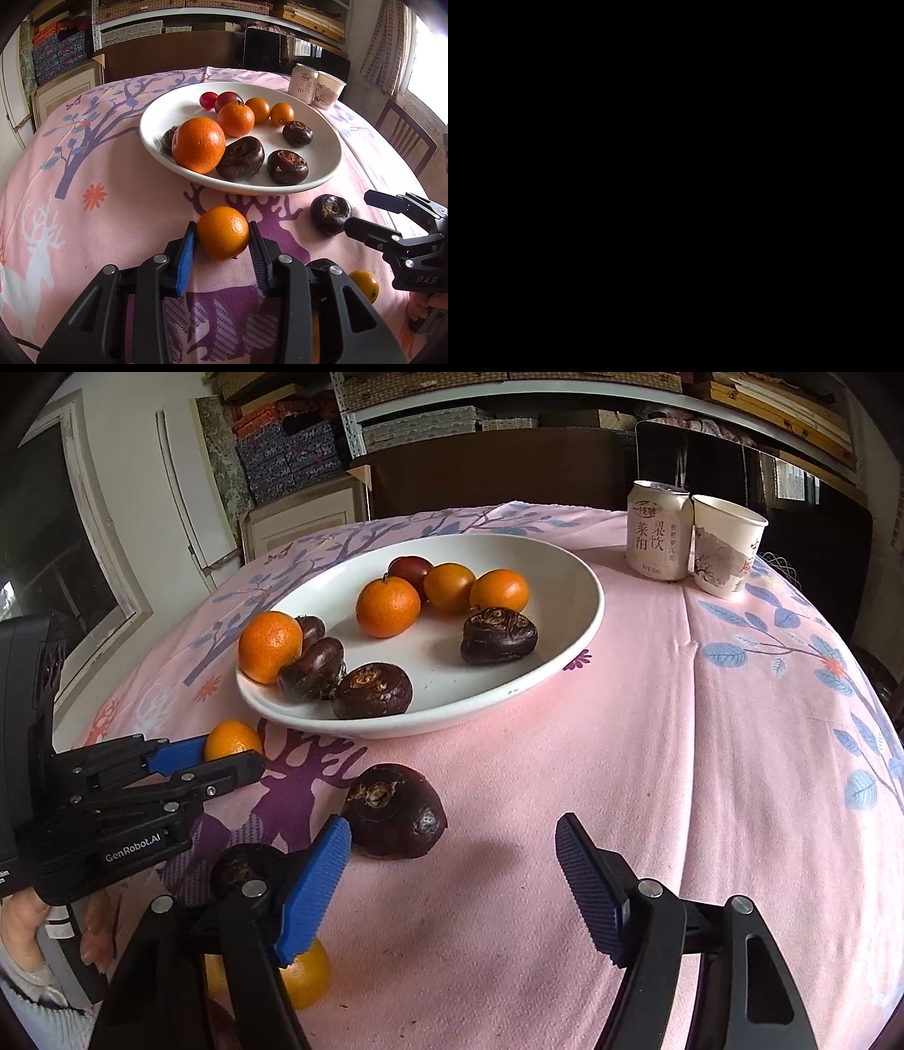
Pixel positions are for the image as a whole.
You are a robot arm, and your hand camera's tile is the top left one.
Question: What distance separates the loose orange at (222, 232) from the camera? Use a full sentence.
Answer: The distance from the camera to the loose orange at (222, 232) is 0.101 m.

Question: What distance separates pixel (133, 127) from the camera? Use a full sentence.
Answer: The distance from the camera to pixel (133, 127) is 0.218 m.

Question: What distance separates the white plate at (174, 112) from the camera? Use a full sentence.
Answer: The distance from the camera to the white plate at (174, 112) is 0.228 m.

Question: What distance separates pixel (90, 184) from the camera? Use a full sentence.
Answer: The distance from the camera to pixel (90, 184) is 0.151 m.

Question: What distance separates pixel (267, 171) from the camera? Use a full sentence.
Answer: The distance from the camera to pixel (267, 171) is 0.167 m.

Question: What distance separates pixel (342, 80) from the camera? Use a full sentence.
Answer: The distance from the camera to pixel (342, 80) is 0.978 m.

